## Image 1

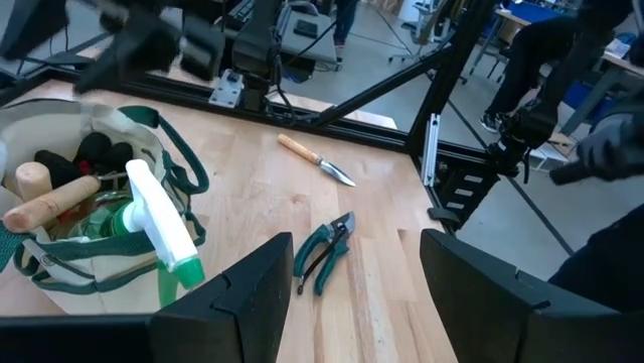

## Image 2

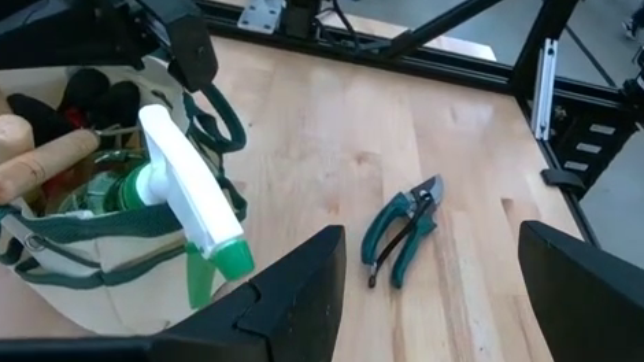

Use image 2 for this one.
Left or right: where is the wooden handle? Left
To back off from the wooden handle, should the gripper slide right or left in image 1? Right
